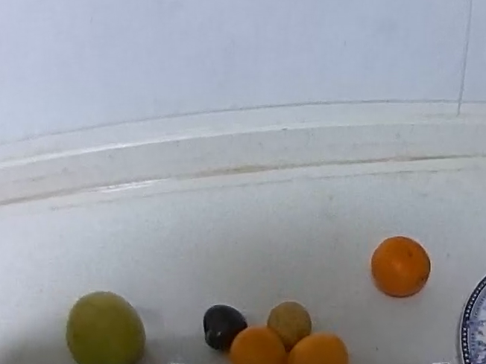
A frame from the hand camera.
**Question:** Jaw opening for the orange at (398, 259) in centimetres?
**Answer:** approximately 4.0 cm

**Question:** What's the camera's distance to the orange at (398, 259) in centimetres?
**Answer:** approximately 29.3 cm

**Question:** I want to know how far the yellow-green fruit at (104, 330) is from the camera. Answer in centimetres.
**Answer:** approximately 23.0 cm

